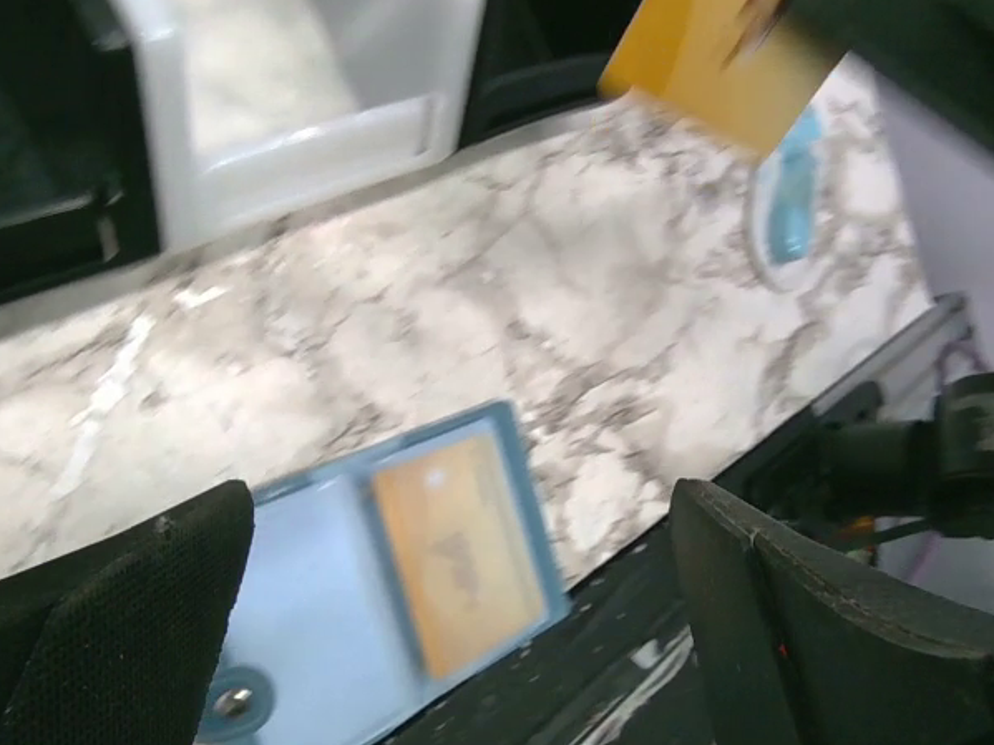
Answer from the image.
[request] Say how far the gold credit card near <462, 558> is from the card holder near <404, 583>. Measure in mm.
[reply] ~28 millimeters
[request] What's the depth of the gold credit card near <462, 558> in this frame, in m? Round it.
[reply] ~0.29 meters
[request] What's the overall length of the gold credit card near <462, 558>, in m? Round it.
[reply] ~0.09 meters
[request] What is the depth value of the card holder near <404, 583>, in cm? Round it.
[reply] ~28 centimeters
